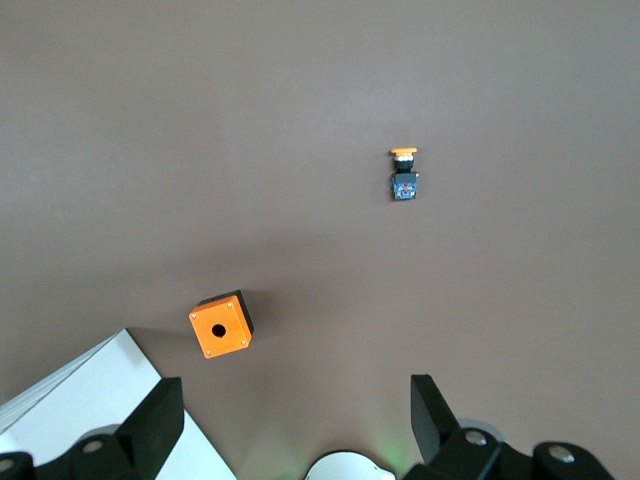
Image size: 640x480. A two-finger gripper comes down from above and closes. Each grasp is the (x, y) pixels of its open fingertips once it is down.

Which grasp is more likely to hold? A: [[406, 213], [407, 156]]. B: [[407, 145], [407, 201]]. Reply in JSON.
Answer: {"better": "B", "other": "finger_hits_object"}

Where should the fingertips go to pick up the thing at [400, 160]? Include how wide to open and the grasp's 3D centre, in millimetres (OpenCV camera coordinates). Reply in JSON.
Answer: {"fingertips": [[385, 173], [419, 173]], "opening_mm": 54, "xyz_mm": [127, -106, 608]}

